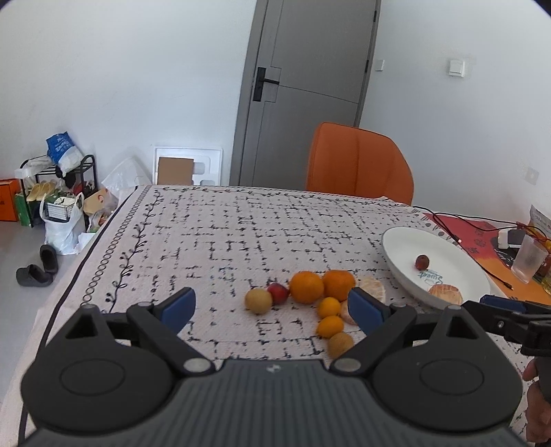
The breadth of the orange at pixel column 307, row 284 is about 37 millimeters.
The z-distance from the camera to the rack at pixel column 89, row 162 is 1397 millimeters.
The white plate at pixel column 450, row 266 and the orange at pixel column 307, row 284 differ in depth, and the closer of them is the orange.
